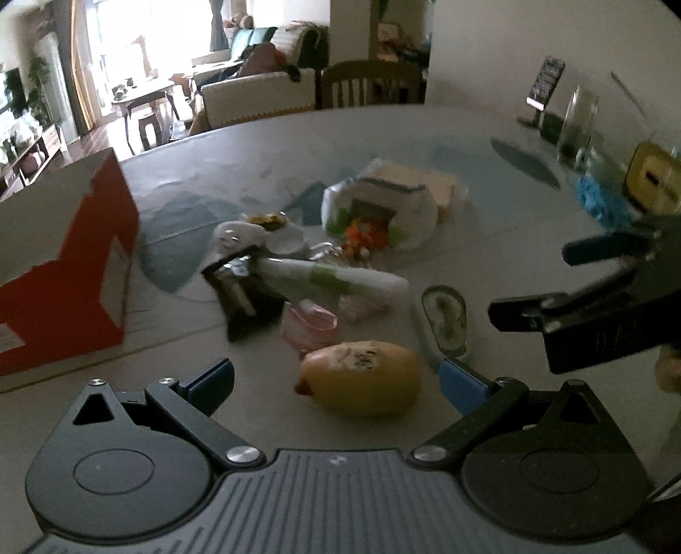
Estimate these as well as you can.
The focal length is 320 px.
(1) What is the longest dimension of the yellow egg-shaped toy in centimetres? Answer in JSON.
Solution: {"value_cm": 7.9}
